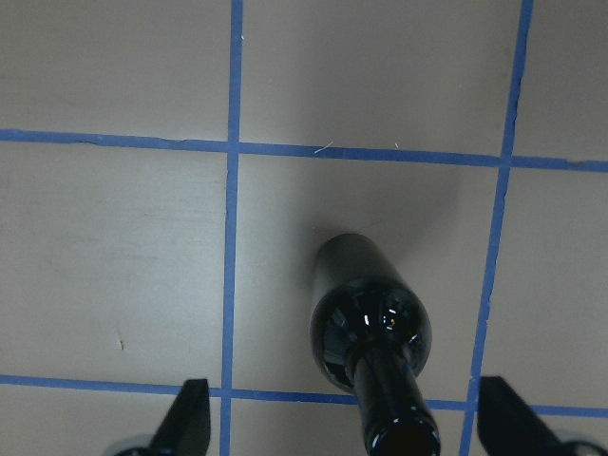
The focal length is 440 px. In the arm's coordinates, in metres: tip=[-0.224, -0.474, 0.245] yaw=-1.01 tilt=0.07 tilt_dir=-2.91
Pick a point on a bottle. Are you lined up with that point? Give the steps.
Bottle: at (370, 327)
Spot straight below the gripper: (331, 297)
Error right in the image ≈ 0.021 m
Error up in the image ≈ -0.008 m
Image right, in the arm's axes = (cos(yaw), sin(yaw)) = (cos(-1.01), sin(-1.01)) = (0.532, -0.847)
Image up, in the arm's axes = (-sin(yaw), cos(yaw)) = (0.847, 0.532)
Move = error right × image right + error up × image up = 0.021 × (0.532, -0.847) + (-0.008) × (0.847, 0.532) = (0.004, -0.022) m
Target = tip + move = (-0.224, -0.474) + (0.004, -0.022) = (-0.220, -0.496) m
Length of the move = √(0.004² + (-0.022)²) = 0.022 m
Lined up (within 0.02 m)? 0.022 ≥ 0.02, so no
